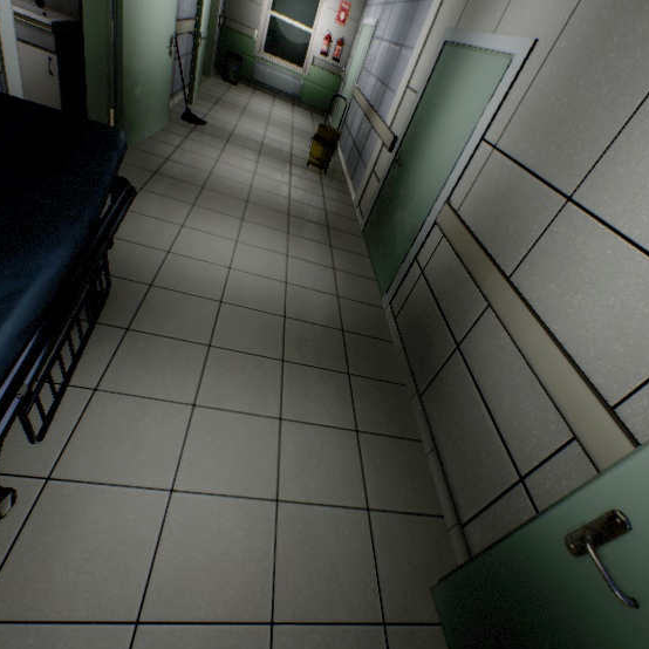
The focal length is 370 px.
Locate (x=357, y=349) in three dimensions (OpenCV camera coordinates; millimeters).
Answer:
(273, 209, 3016)

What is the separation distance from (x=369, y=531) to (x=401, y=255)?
2443mm

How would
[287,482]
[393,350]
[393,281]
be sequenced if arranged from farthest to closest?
[393,281], [393,350], [287,482]

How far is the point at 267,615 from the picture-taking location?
58.4 inches

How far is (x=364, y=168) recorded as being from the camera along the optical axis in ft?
18.3

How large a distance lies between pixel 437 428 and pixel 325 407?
29.2 inches

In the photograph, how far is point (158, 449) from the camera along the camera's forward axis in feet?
6.11

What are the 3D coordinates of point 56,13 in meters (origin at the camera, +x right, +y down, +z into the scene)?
(-2.63, -3.05, 3.86)

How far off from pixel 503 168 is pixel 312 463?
2.16 meters

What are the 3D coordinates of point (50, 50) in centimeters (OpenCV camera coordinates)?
(-257, -257, 369)

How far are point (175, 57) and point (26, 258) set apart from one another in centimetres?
596

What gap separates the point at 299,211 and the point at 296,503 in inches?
146

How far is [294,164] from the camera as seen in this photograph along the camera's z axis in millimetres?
6160

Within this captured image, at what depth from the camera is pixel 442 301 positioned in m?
2.70

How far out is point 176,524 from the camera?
64.2 inches

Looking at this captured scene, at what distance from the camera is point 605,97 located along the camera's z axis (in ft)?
5.78

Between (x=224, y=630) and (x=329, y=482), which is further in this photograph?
(x=329, y=482)

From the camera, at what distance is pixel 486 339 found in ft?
7.04

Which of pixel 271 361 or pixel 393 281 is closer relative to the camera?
pixel 271 361

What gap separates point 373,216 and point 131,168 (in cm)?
273

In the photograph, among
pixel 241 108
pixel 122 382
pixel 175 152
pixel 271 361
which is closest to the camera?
pixel 122 382

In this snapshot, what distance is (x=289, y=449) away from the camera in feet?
6.91
